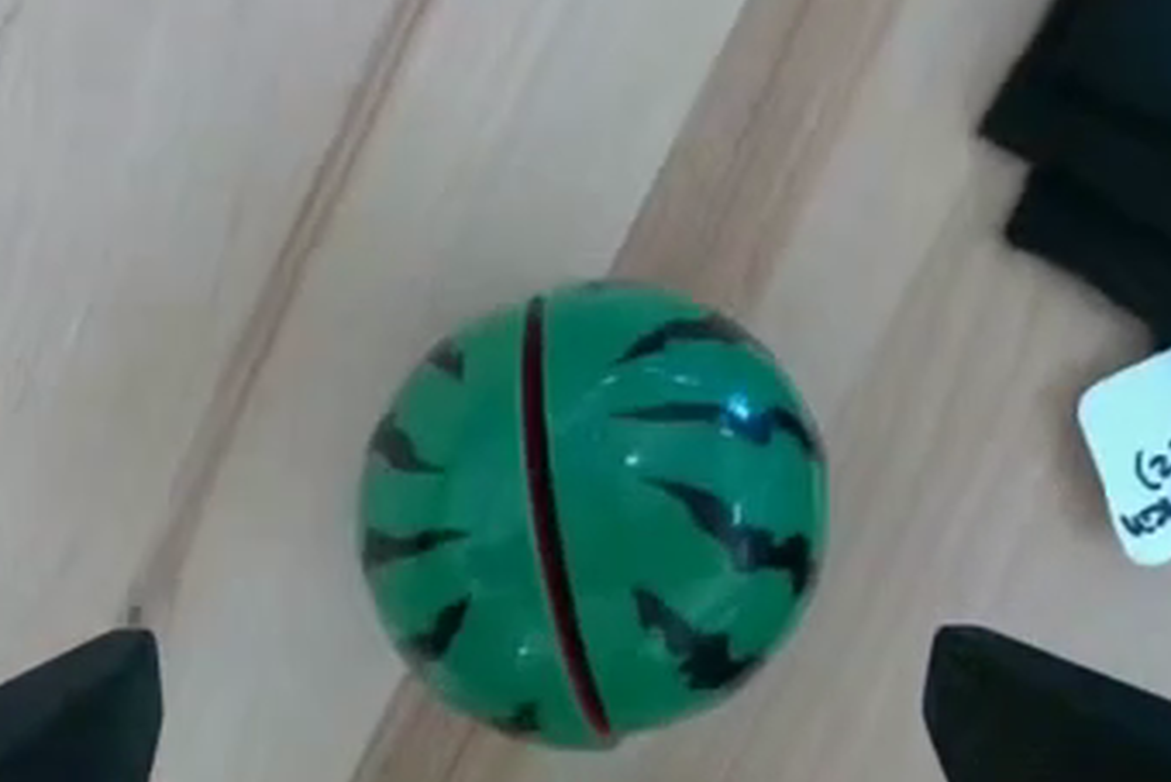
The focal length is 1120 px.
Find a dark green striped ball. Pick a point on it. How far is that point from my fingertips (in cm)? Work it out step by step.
Where the fingertips would meet: at (557, 690), depth ~ 11.0 cm
Dark green striped ball: at (590, 518), depth ~ 12.2 cm
Forward = object depth - fingertip depth = 12.2 - 11.0 = 1.2 cm
Right of the fingertips ~ 0.5 cm
Down from the fingertips ~ -1.6 cm
Distance = sqrt(forward**2 + right**2 + down**2) = sqrt(1.2**2 + 0.5**2 + (-1.6)**2) = 2.1 cm
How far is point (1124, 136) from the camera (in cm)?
16.8
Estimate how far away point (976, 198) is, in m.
0.177
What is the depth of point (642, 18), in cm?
16.2
